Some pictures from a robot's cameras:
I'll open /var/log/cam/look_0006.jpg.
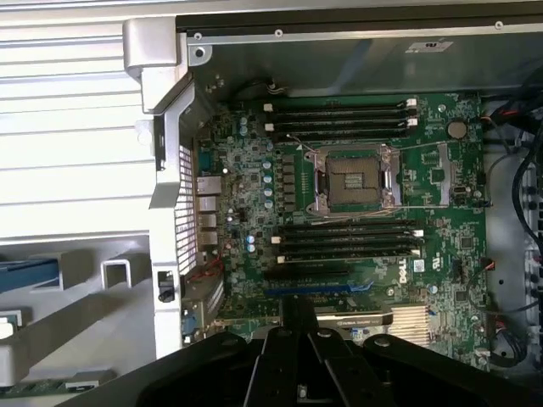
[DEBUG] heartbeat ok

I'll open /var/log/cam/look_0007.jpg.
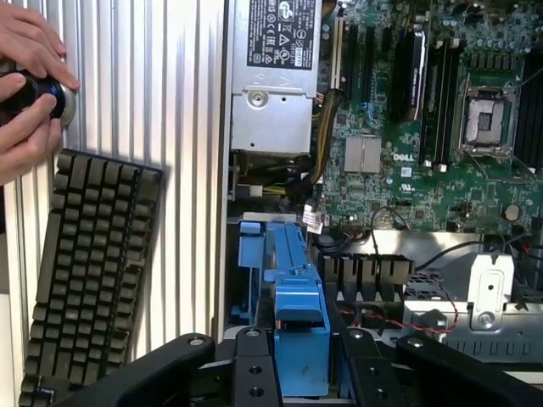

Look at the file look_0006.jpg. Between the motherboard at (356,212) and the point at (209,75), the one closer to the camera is the point at (209,75).
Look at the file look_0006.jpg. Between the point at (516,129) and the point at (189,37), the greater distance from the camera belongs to the point at (516,129).
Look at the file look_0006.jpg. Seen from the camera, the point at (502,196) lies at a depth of 37.1cm.
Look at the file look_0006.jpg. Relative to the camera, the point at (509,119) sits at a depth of 35.5cm.
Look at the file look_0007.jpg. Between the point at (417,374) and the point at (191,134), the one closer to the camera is the point at (417,374).
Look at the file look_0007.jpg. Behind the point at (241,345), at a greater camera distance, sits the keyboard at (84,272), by 31.1cm.
